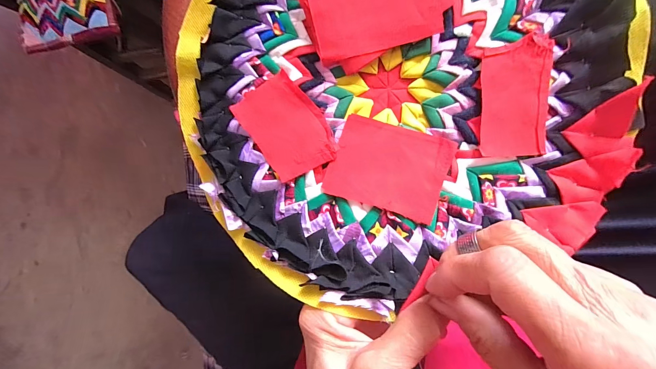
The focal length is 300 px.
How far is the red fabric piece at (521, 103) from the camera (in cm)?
18.4
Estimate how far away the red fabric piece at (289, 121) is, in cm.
20.3
